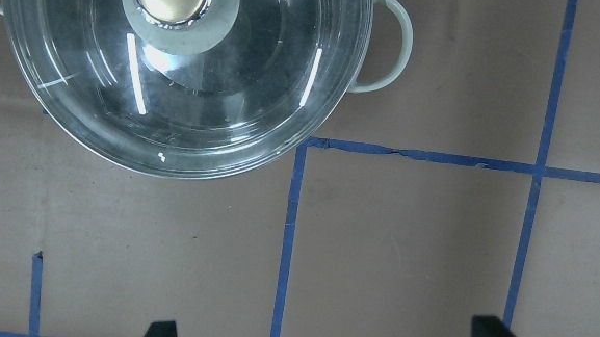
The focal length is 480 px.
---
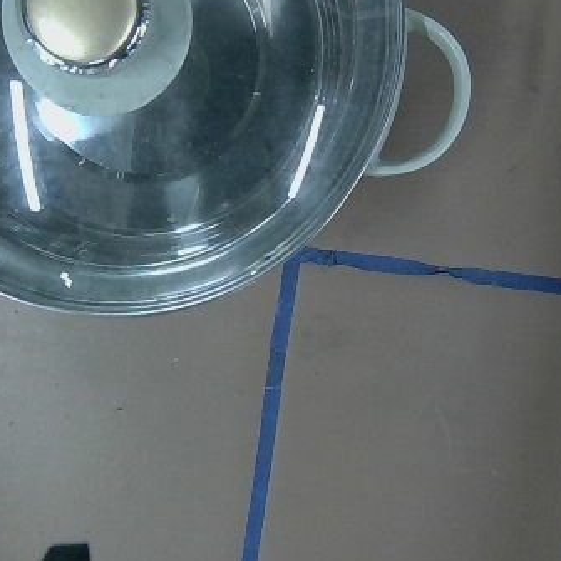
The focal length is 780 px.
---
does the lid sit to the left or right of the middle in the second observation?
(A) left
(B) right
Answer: (A) left
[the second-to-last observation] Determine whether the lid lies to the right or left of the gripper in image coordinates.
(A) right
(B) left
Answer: (B) left
